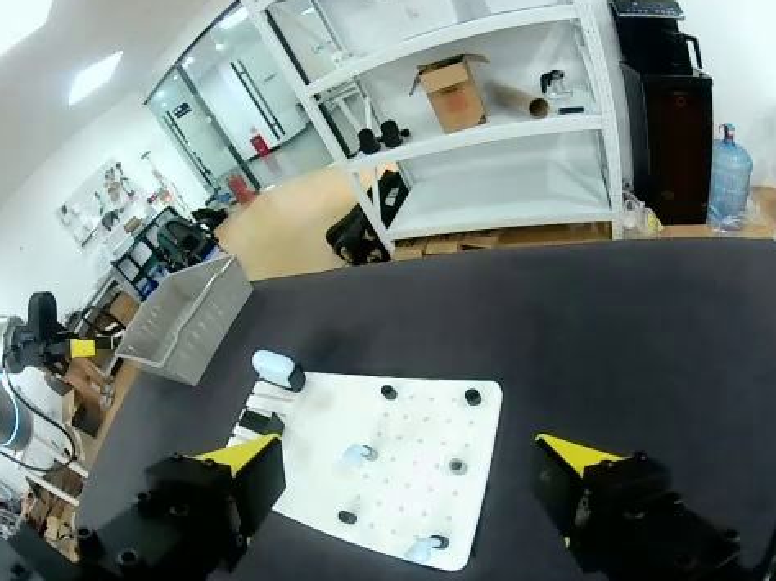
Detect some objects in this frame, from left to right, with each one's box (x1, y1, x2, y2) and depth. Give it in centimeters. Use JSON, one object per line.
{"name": "gray plastic basket", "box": [116, 255, 252, 386], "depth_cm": 64.1}
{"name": "white pegboard", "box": [246, 373, 503, 571], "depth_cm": 27.0}
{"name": "light blue plastic part", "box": [252, 350, 296, 388], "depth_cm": 34.2}
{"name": "black backpack", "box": [326, 172, 409, 265], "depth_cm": 178.0}
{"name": "light blue plastic part", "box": [344, 445, 378, 468], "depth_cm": 28.9}
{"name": "white metal shelf", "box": [347, 113, 602, 172], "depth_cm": 109.4}
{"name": "black dumbbell", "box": [380, 119, 409, 149], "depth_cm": 130.5}
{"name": "white metal shelf", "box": [388, 165, 612, 241], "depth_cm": 146.4}
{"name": "cardboard box", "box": [393, 239, 427, 262], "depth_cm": 173.6}
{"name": "light blue plastic part", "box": [404, 537, 442, 565], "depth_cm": 21.5}
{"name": "cardboard box", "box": [411, 54, 488, 133], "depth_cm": 104.9}
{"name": "cardboard box", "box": [458, 231, 499, 250], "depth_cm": 160.1}

